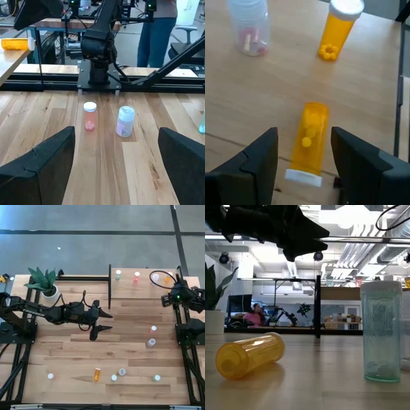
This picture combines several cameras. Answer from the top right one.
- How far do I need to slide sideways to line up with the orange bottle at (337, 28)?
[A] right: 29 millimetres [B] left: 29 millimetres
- A
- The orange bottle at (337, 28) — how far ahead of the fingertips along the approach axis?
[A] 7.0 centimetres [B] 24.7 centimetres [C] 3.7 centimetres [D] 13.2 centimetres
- A
